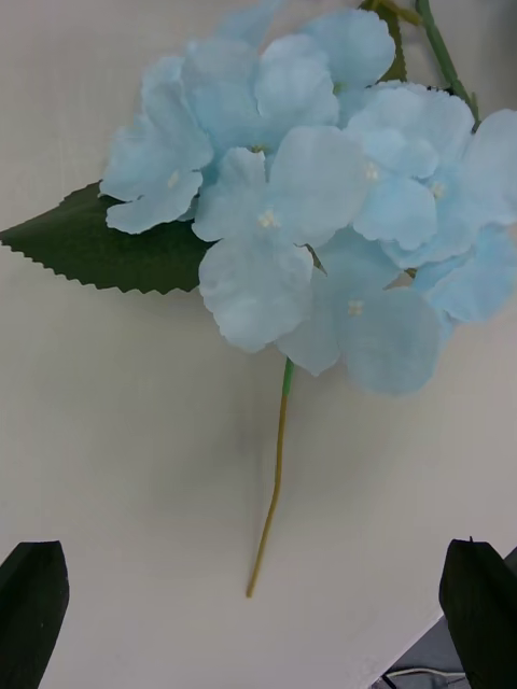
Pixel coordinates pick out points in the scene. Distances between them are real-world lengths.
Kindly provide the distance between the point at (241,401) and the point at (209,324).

4.6 cm

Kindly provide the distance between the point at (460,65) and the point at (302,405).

20.8 cm

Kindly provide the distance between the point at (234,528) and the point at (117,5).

26.2 cm

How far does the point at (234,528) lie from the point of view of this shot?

24.4 cm

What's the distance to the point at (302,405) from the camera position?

24.1 cm

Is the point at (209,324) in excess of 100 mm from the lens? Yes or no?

yes

